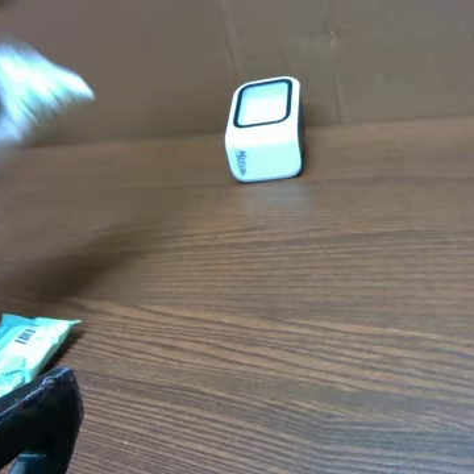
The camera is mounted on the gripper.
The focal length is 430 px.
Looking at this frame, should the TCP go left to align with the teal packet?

yes

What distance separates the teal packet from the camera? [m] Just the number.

0.328

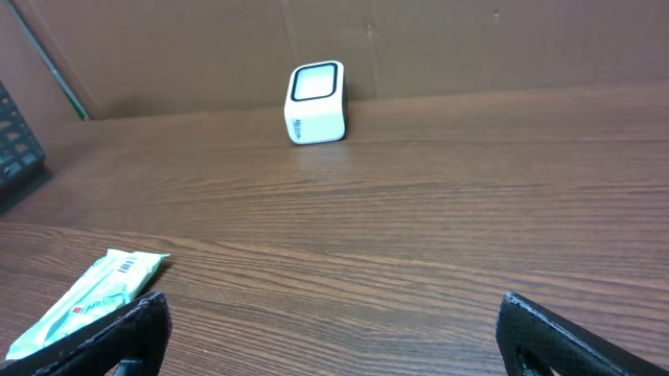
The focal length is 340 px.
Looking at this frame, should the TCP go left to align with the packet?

yes

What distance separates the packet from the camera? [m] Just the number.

0.325

